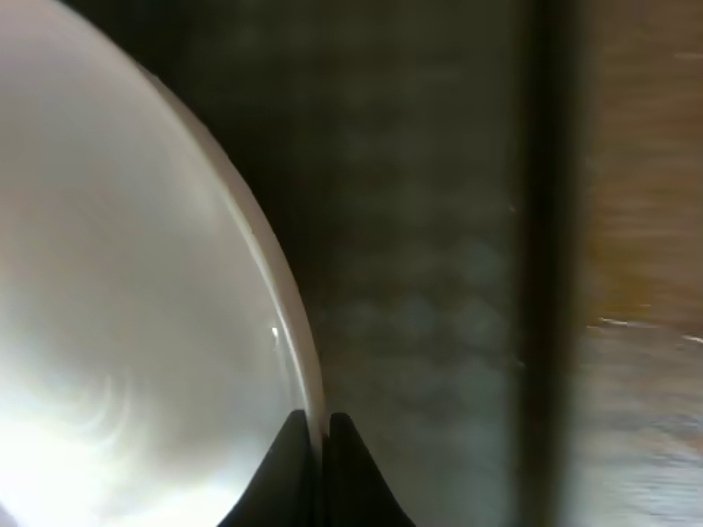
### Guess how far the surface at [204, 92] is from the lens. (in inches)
6.2

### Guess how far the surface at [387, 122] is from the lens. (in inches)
5.8

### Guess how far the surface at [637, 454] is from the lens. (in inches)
5.6

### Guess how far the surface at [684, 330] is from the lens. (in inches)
5.5

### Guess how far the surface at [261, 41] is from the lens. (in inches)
6.1

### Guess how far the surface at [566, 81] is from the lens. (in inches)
5.5

